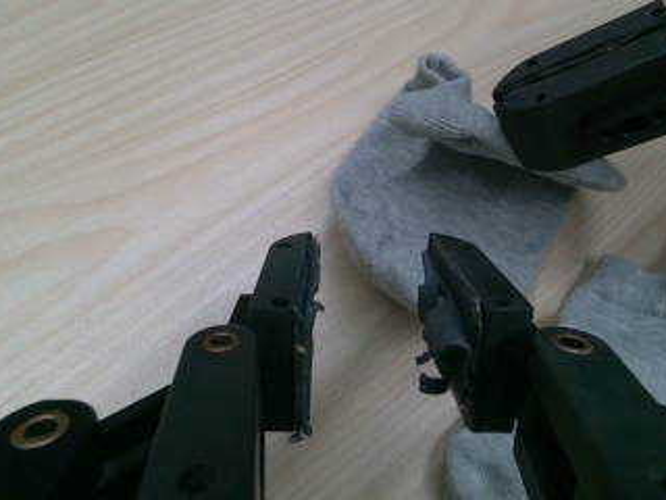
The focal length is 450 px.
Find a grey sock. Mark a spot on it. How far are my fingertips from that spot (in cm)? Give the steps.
Where the fingertips would meet: at (371, 280), depth ≈ 11.4 cm
Grey sock: at (425, 180), depth ≈ 15.6 cm
Ahead = object depth - fingertip depth = 15.6 - 11.4 = 4.2 cm
Right of the fingertips ≈ 2.2 cm
Down from the fingertips ≈ -3.2 cm
Straight-line distance = √(ahead² + right² + down²) = √(4.2² + 2.2² + (-3.2)²) = 5.7 cm
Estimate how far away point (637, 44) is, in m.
0.10
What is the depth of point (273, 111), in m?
0.18
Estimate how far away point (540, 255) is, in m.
0.15
